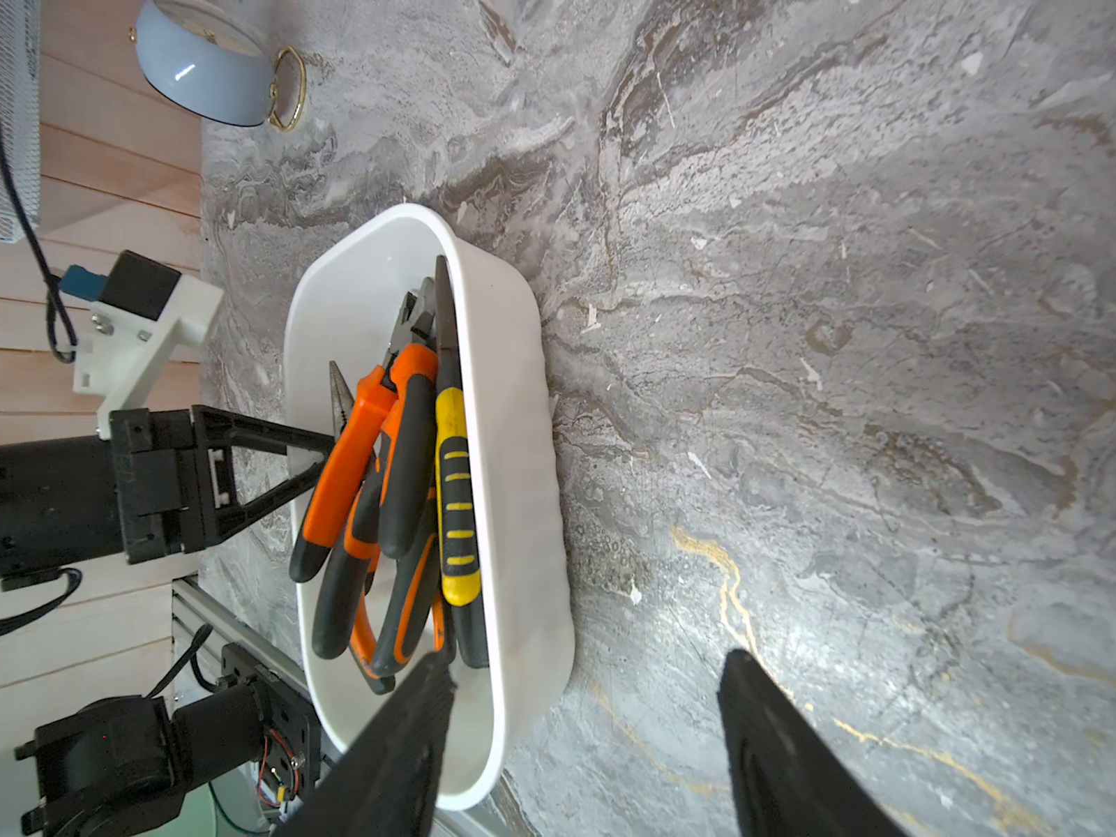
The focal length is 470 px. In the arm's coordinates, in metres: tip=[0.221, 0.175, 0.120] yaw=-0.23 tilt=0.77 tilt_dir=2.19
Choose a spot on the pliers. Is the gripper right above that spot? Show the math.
Pliers: at (396, 472)
Spot straight below the gripper: (759, 557)
Gap right in the picture ≈ -0.128 m
Gap up in the picture ≈ 0.028 m
Picture right, in the arm's axes = (cos(yaw), sin(yaw)) = (cos(-0.23), sin(-0.23)) = (0.974, -0.228)
Picture up, in the arm's axes = (-sin(yaw), cos(yaw)) = (0.228, 0.974)
Move = gap right * picture right + gap up * picture up = -0.128 * (0.974, -0.228) + 0.028 * (0.228, 0.974) = (-0.118, 0.056) m
New position = tip + move = (0.221, 0.175) + (-0.118, 0.056) = (0.103, 0.231) m
Length of the move = sqrt((-0.118)^2 + 0.056^2) = 0.131 m
Lined up (within 0.02 m)? 0.131 >= 0.02, so no
